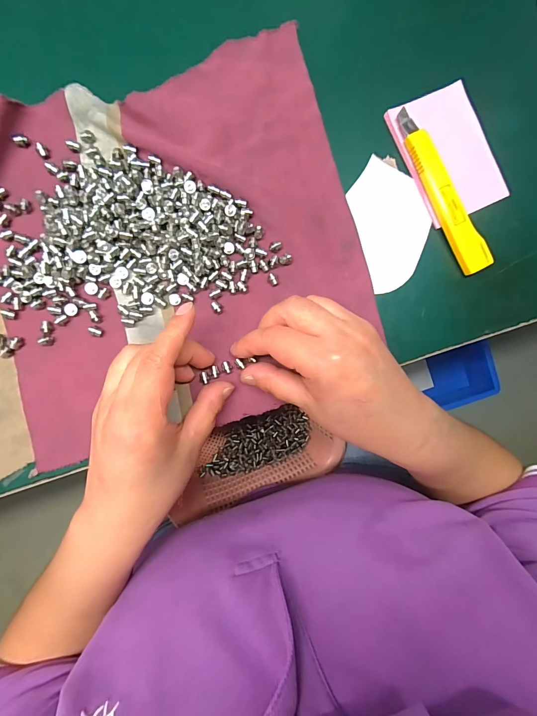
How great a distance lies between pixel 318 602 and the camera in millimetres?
203

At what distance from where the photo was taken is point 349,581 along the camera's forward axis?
210mm

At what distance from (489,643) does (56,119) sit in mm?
414

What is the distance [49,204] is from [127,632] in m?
0.28

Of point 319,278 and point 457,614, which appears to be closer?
point 457,614

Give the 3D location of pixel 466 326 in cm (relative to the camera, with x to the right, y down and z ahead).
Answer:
(15.5, -2.4, 26.8)

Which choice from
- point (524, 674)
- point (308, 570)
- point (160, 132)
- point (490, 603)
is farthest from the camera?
point (160, 132)

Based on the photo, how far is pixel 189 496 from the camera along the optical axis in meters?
0.41

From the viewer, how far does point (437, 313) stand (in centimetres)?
26.7

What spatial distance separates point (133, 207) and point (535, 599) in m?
0.33

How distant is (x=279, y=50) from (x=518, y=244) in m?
0.23

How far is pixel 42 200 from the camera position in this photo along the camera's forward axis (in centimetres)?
23.8

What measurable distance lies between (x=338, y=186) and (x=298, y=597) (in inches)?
11.02

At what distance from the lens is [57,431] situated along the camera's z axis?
24.2 cm

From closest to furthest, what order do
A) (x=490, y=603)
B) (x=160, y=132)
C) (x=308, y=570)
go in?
(x=490, y=603), (x=308, y=570), (x=160, y=132)

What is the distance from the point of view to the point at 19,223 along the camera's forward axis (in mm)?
240

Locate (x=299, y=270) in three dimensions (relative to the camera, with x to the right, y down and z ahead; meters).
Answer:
(0.023, -0.066, 0.256)

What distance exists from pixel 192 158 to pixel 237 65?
79mm

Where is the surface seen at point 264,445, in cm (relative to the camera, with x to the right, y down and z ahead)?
(-0.5, 11.4, 44.6)

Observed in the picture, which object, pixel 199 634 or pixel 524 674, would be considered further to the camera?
pixel 199 634

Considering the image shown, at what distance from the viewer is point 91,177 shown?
0.789 feet

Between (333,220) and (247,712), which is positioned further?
(333,220)

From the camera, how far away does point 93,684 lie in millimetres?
188
